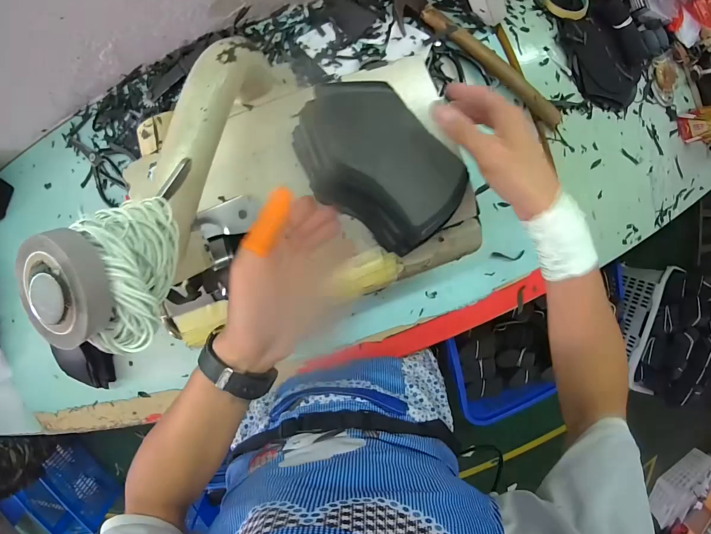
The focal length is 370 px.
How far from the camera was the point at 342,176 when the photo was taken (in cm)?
29.9

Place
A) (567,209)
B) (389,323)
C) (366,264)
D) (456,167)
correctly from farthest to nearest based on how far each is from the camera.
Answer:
(389,323) → (366,264) → (456,167) → (567,209)

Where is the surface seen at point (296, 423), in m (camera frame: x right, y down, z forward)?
(-0.061, 0.174, 0.373)

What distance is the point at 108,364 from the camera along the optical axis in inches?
19.05

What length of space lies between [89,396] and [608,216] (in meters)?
0.991

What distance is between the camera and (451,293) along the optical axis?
0.523 metres

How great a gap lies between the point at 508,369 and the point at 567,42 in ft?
3.220

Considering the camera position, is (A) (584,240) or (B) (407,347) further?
(B) (407,347)

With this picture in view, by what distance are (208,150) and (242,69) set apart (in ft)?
0.245

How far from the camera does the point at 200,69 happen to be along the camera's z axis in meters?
0.218

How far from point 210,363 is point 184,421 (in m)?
0.063

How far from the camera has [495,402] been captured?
1118 millimetres

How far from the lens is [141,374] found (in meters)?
0.518

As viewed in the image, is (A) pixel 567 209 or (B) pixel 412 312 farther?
(B) pixel 412 312

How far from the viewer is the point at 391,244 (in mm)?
332

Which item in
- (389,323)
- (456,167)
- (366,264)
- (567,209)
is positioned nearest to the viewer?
(567,209)

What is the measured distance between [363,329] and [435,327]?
108mm

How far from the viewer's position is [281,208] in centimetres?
24.3

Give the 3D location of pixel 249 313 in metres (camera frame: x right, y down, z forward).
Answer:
(-0.072, 0.032, 0.242)

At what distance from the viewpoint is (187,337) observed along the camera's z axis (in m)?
0.362

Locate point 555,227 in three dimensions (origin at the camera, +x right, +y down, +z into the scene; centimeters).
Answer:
(14.9, -2.6, 24.2)

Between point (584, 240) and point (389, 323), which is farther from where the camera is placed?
point (389, 323)

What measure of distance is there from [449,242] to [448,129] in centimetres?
13.0
